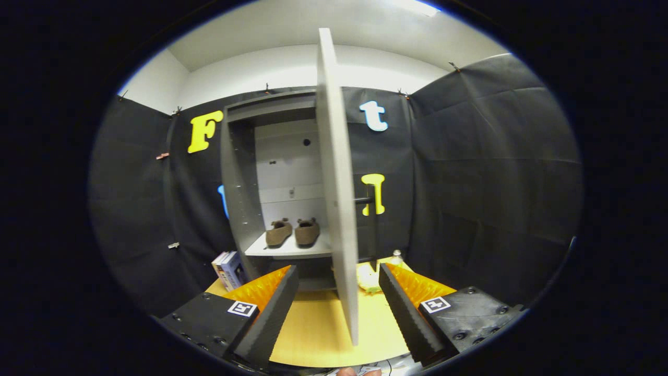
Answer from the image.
Operator: what is distance of the spot at pixel (481, 239) to the camera
Robot: 61.1 centimeters
Operator: From the camera, how far is the shoe cabinet at (245, 172)?
Robot: 63.3 centimeters
Operator: If I'm looking through this camera, how far away is the spot at pixel (438, 118)?
Robot: 83.2 centimeters
Operator: Tell me the distance from the viewpoint to the shelf at (263, 250).
Robot: 55.1 centimeters
Operator: What's the camera's distance to the spot at pixel (469, 135)?
Robot: 64.0 centimeters
Operator: Need depth of the spot at pixel (446, 255) from the camera.
Robot: 86.7 centimeters
